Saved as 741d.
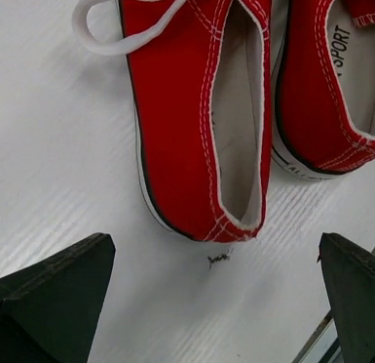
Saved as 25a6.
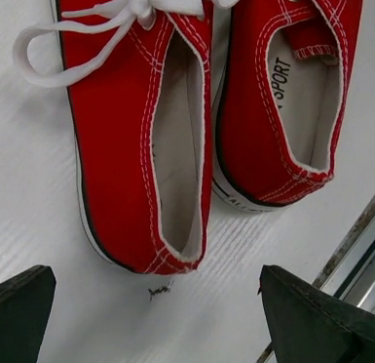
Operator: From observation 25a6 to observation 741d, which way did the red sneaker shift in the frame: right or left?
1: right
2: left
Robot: 1
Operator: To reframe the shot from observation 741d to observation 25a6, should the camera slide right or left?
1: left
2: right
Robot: 2
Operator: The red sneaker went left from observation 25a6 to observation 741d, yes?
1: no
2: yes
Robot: 1
